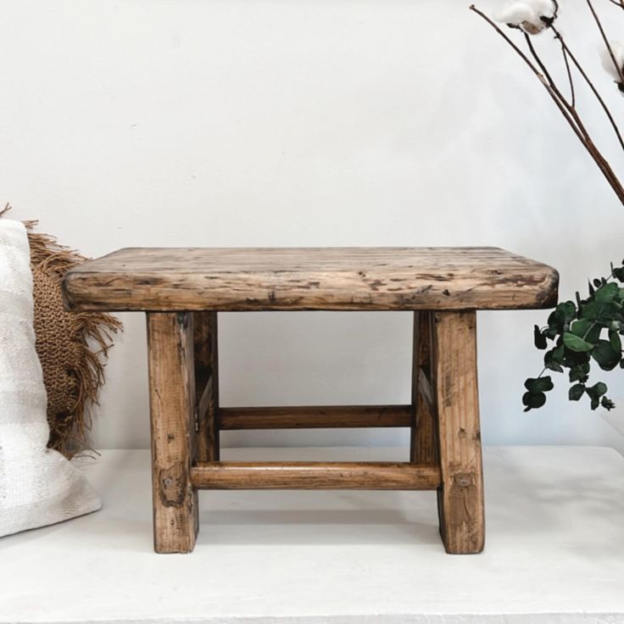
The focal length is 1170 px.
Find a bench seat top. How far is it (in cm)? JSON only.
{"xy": [311, 281], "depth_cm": 94.1}
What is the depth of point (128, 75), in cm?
126.7
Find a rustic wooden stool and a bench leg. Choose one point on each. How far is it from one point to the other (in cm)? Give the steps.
Rustic wooden stool: pixel (311, 288), depth ≈ 94.0 cm
Bench leg: pixel (458, 431), depth ≈ 99.3 cm
Offset across the image ≈ 17.3 cm
Depth offset = 99.3 − 94.0 = 5.3 cm
Total distance = √(offset across the image² + depth offset²) = √(17.3² + 5.3²) = 18.1 cm
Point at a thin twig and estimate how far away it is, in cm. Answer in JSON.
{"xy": [569, 76], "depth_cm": 119.6}
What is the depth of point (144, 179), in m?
1.28
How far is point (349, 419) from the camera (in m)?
1.21
